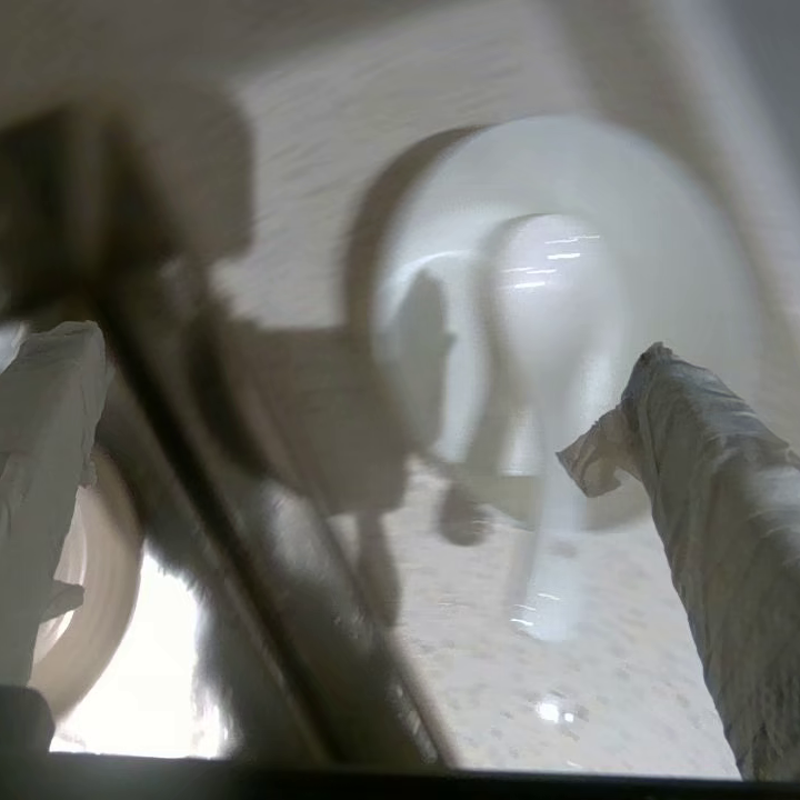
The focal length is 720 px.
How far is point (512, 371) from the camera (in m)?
0.25
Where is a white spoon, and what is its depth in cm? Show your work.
Location: (549, 268)
Edges: (550, 215), (550, 640)
Size in the image = 640 − 215 = 425 px
Physical size ≈ 14.7 cm
Distance = focal length × physical size ÷ size in the image = 720 × 14.7 ÷ 425 = 24.9 cm
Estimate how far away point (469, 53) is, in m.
0.26
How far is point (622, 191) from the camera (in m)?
0.24
